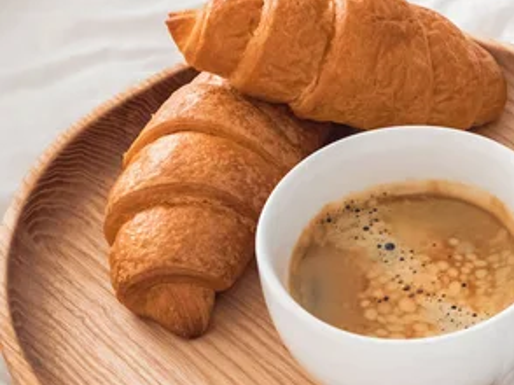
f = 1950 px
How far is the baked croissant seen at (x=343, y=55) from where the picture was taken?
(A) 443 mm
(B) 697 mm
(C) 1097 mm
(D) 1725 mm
(B)
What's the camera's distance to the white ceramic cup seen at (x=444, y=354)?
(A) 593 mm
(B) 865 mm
(A)
